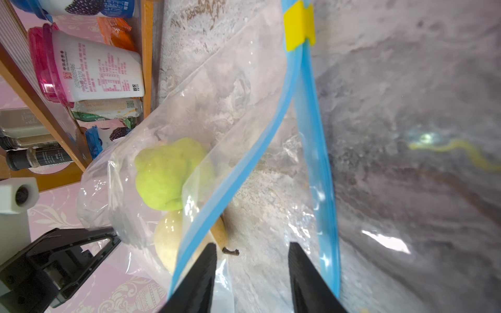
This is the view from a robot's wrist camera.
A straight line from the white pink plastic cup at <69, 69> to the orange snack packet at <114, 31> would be 0.088 m long.
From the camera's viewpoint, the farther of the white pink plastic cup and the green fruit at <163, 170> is the white pink plastic cup.
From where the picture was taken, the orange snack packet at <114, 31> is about 0.269 m away.
